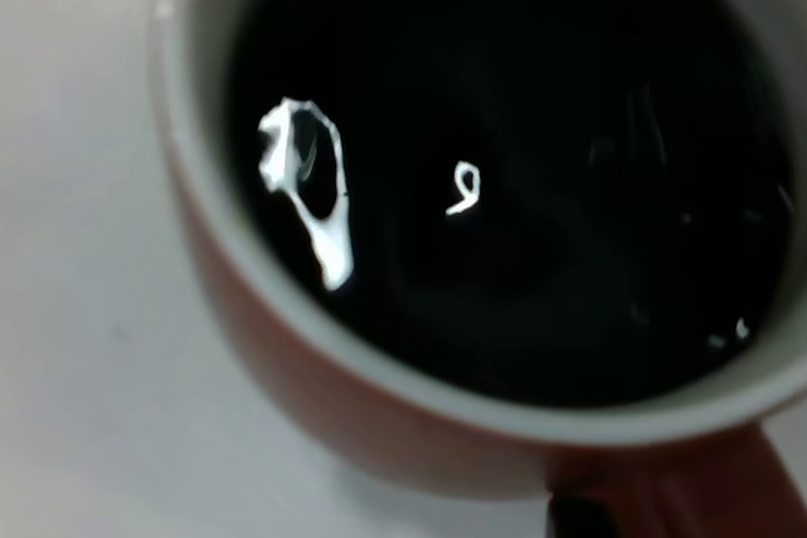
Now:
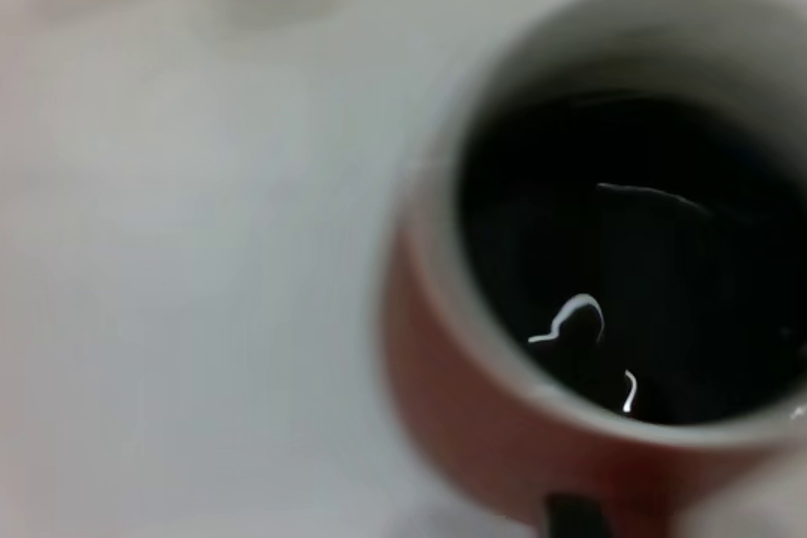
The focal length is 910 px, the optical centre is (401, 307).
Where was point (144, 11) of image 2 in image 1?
out of view
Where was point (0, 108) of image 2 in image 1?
out of view
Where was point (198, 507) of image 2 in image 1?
out of view
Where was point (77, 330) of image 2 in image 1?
out of view
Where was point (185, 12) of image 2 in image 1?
out of view
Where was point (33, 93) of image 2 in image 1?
out of view
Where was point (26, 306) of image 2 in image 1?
out of view
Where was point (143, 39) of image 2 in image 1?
out of view
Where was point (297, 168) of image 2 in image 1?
out of view
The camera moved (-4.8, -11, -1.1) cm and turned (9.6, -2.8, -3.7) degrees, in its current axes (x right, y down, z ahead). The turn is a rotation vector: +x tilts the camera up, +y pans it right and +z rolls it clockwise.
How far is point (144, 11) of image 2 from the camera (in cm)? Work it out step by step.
In image 1: out of view, so can't triangulate
Estimated depth ~ 27.3 cm
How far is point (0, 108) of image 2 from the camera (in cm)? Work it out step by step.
In image 1: out of view, so can't triangulate
Estimated depth ~ 26.1 cm
